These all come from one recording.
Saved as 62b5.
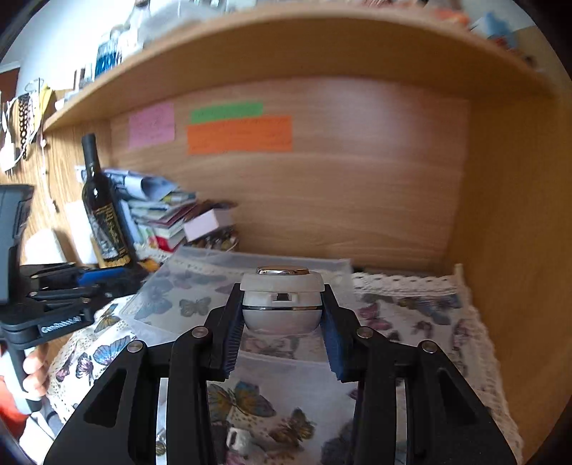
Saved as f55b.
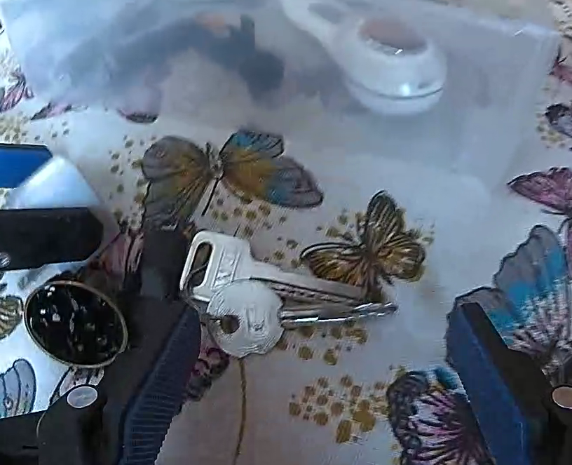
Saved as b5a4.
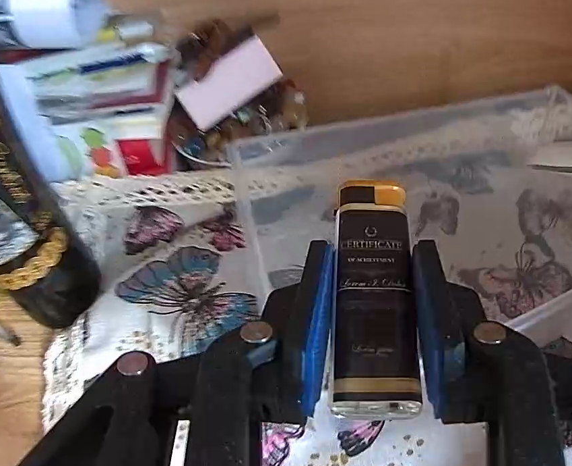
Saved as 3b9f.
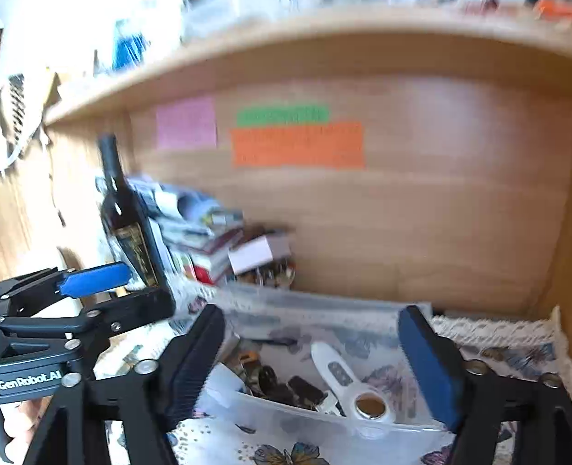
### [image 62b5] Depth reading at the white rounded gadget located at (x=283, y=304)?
I'd say 9.5 cm.

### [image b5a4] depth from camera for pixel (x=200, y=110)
About 27.8 cm.

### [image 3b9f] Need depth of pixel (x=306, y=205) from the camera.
42.7 cm, roughly.

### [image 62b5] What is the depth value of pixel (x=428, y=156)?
The depth is 28.7 cm.

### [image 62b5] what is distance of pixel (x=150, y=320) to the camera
Its depth is about 27.1 cm.

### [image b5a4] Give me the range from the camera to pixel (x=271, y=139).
About 24.2 cm.

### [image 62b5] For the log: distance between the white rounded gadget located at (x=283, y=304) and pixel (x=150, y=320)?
I'd say 28.0 cm.

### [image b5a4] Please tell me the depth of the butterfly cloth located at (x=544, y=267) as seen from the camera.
Approximately 23.9 cm.

